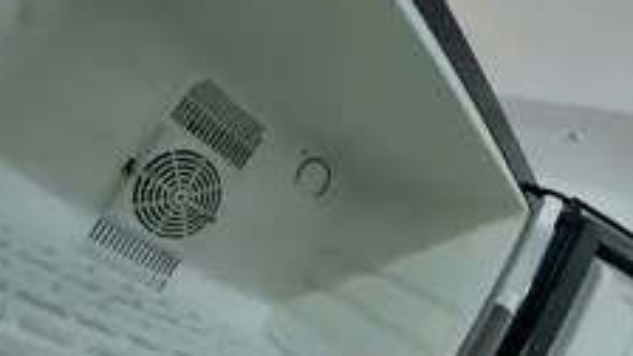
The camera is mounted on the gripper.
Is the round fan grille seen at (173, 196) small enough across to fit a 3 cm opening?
no
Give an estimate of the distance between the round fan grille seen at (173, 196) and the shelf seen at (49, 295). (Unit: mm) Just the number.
150
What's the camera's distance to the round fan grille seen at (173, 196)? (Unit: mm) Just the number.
358
